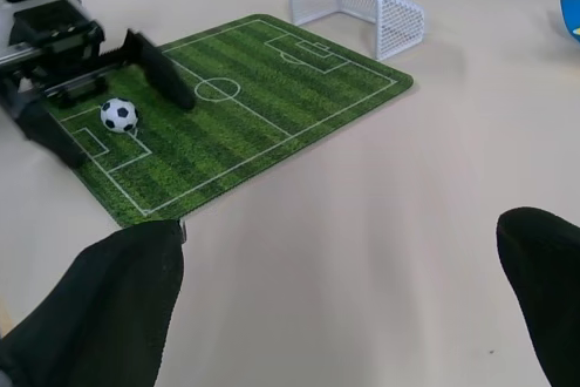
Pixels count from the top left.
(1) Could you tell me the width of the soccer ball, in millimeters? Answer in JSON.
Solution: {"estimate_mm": 22}
